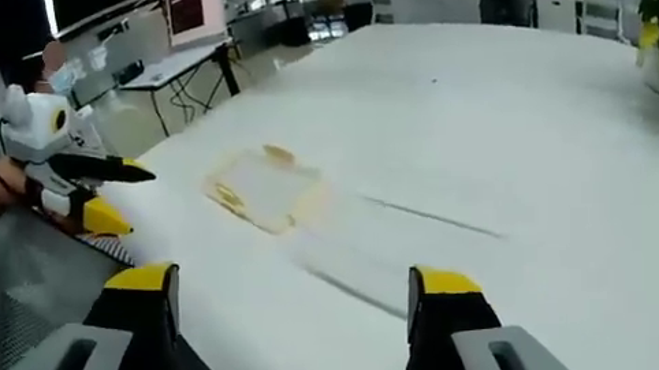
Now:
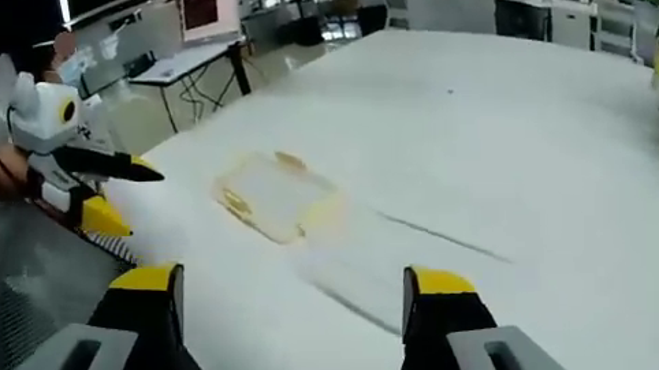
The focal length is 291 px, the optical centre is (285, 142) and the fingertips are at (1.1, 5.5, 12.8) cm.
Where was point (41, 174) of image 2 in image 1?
[39, 182]
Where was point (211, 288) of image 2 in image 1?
[206, 281]
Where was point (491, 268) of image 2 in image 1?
[483, 245]
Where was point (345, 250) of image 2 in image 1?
[336, 236]
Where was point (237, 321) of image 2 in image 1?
[233, 311]
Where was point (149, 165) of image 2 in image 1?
[141, 166]
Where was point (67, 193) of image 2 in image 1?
[66, 197]
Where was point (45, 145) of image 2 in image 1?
[40, 154]
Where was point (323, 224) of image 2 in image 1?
[314, 213]
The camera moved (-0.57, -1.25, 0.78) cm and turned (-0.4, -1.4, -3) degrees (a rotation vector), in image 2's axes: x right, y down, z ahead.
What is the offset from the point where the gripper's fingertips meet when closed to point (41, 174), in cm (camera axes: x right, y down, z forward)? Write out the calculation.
Same point in image 1: (39, 182)
Lens distortion: too large to triangulate
Depth ≈ 20.1 cm
Right of the camera ≈ -23.0 cm
Down from the camera ≈ 3.0 cm
Offset = (right, down, depth) - fingertips = (-23.0, 3.0, 20.1) - (1.1, 5.5, 12.8) = (-24.1, -2.5, 7.3) cm
Between the fingers? no
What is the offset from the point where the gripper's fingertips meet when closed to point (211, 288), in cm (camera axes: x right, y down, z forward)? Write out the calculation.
Same point in image 1: (206, 281)
Lens distortion: too large to triangulate
Depth ≈ 26.7 cm
Right of the camera ≈ -7.7 cm
Down from the camera ≈ 15.2 cm
Offset = (right, down, depth) - fingertips = (-7.7, 15.2, 26.7) - (1.1, 5.5, 12.8) = (-8.8, 9.7, 13.9) cm
Between the fingers? no
